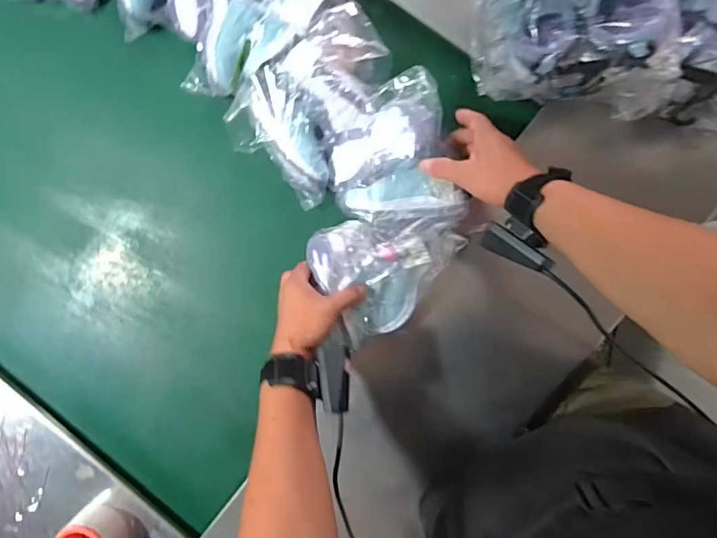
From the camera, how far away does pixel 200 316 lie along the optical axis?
2.376 feet

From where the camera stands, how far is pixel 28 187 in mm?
695

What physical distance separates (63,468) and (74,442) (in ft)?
0.148

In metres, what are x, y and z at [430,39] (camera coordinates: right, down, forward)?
(0.091, -0.307, 0.658)

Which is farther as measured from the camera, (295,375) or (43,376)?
(43,376)

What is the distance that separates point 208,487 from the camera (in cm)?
71.0

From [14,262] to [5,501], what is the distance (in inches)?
15.20

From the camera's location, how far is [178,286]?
707 mm

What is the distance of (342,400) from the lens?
1.628ft

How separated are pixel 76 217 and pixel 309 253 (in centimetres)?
39.4

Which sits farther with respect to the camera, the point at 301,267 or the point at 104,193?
the point at 104,193

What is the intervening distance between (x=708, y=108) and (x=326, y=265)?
43.7cm

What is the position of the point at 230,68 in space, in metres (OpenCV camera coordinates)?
(-0.174, -0.270, 0.616)

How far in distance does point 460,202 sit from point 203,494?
57.7 cm

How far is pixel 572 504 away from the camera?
1.369 ft

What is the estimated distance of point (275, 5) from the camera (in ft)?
1.992

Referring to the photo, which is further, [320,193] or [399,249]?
[320,193]

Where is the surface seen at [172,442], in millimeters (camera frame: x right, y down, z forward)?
(-293, 273, 701)

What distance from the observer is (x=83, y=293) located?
68.7cm

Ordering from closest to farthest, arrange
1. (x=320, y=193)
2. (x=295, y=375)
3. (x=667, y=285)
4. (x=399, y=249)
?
(x=667, y=285) < (x=295, y=375) < (x=399, y=249) < (x=320, y=193)

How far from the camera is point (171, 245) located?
693mm

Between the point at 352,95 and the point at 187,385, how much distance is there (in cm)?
49.4

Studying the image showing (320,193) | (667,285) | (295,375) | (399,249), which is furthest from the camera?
(320,193)
